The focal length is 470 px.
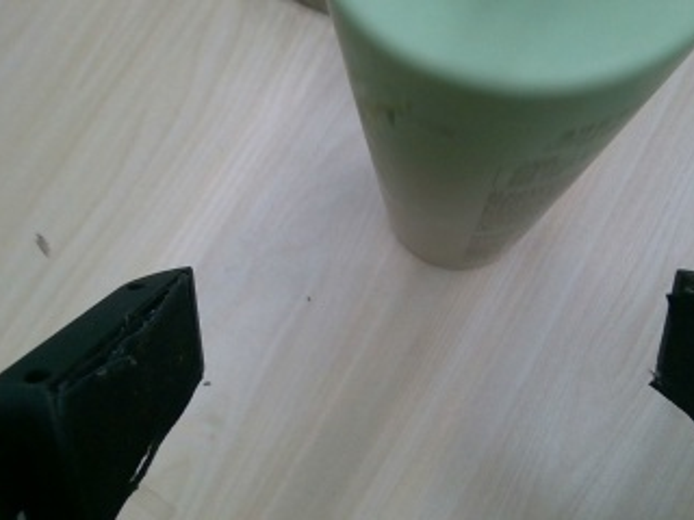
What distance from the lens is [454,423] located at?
235mm

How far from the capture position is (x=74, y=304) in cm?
28.5

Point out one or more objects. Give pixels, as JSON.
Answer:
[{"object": "pale green pump bottle", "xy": [517, 120]}]

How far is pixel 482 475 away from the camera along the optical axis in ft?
0.750

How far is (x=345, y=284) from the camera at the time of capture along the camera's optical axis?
0.847 ft

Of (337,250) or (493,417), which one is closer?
(493,417)

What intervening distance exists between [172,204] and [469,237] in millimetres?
188

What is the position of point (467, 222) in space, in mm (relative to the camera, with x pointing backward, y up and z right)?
(-152, 12, 40)

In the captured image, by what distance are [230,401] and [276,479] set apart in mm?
47

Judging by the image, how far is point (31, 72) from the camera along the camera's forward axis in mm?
320

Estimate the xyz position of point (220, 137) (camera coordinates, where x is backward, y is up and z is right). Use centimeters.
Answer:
(-28.8, 7.3, -7.5)

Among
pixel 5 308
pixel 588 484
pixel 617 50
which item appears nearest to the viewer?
pixel 617 50

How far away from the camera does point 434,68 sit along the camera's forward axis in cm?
7.8

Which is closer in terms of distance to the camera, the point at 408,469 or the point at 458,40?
the point at 458,40

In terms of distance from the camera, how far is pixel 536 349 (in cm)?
23.4

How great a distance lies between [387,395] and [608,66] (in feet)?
0.661

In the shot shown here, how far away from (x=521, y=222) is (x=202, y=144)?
20.4 cm

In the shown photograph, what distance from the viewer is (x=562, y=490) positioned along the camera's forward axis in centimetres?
22.0
